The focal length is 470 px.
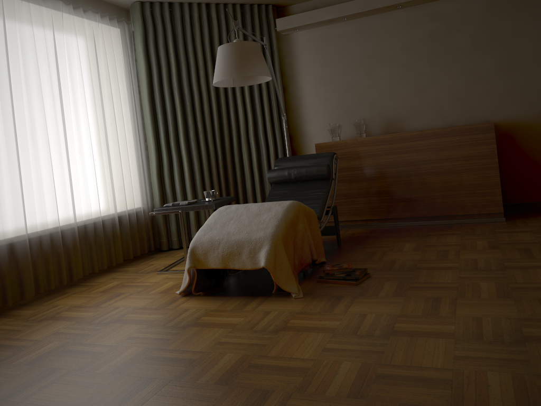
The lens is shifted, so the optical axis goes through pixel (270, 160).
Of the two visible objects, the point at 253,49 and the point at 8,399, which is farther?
the point at 253,49

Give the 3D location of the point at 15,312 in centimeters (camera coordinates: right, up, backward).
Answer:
(-170, -101, -310)

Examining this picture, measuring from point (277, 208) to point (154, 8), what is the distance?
268 cm

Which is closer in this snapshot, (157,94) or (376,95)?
(157,94)

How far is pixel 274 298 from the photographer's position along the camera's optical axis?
2.74 m

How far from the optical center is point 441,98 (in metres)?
4.70

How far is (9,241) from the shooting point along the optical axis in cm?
322

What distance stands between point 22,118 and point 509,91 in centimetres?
424

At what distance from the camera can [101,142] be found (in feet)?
13.4

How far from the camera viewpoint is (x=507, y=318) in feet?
6.80

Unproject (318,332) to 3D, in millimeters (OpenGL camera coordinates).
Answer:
(222, -796, -2164)

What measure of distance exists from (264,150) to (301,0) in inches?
67.0

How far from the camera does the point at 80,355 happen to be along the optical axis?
2.23m

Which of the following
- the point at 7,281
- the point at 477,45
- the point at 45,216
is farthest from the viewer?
the point at 477,45

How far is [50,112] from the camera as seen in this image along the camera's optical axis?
3.64 meters

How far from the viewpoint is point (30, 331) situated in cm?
267

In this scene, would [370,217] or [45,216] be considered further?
[370,217]

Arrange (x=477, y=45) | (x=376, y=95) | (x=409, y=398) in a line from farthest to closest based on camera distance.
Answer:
(x=376, y=95) → (x=477, y=45) → (x=409, y=398)

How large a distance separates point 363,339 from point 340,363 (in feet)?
0.79

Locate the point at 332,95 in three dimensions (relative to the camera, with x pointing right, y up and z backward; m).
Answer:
(0.68, 0.72, -5.14)

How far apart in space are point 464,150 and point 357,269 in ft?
6.21

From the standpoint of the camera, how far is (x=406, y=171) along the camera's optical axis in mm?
4455

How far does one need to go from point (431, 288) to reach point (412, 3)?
312 cm
